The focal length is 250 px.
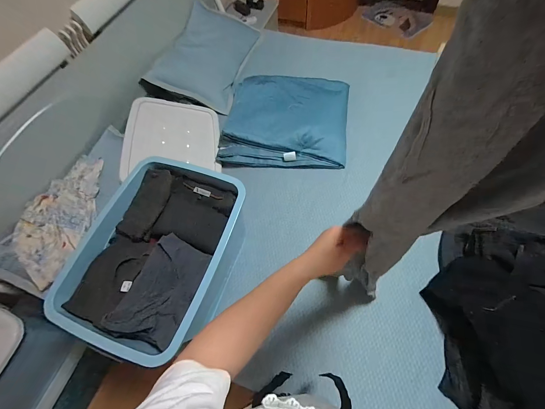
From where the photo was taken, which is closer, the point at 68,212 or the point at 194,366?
the point at 194,366

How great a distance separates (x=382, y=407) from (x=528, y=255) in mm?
617

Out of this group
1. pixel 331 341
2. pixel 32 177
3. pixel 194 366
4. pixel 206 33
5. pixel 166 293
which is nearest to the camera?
pixel 194 366

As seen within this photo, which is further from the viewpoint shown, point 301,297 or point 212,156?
point 212,156

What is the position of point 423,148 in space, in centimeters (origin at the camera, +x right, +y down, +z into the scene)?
(10.9, -4.0, 17.9)

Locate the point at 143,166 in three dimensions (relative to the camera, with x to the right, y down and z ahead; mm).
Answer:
(-417, -124, 814)

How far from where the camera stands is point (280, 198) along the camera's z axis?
3.578 feet

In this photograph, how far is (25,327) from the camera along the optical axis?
809 millimetres

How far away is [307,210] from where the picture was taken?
3.505 feet

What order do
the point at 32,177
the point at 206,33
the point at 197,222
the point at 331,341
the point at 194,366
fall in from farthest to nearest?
the point at 206,33, the point at 32,177, the point at 331,341, the point at 197,222, the point at 194,366

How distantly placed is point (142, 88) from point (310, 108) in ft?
2.724

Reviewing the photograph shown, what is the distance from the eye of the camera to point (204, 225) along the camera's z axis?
74.0 cm

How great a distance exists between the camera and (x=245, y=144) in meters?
1.096

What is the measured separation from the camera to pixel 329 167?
108.7 cm

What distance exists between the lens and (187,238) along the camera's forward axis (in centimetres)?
72.9

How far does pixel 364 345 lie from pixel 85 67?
59.72 inches

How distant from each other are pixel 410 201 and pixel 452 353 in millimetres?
806

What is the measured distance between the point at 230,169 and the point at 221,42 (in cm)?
85.7

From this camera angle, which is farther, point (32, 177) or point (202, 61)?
point (202, 61)

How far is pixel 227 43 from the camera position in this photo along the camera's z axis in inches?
57.72

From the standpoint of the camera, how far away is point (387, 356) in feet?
2.602

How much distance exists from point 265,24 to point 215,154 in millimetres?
1324

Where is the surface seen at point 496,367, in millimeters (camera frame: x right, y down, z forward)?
(600, 436, 670)
